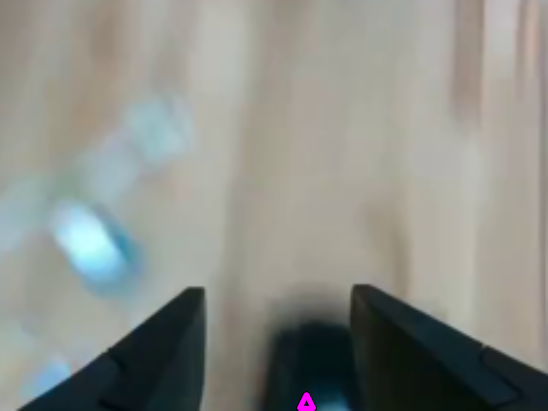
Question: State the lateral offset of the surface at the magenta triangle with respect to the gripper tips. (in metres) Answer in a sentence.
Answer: Measured left/right from the fingertips, the surface at the magenta triangle sits 0.032 metres to the right.

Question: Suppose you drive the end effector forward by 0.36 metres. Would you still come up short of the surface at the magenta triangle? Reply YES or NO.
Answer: NO

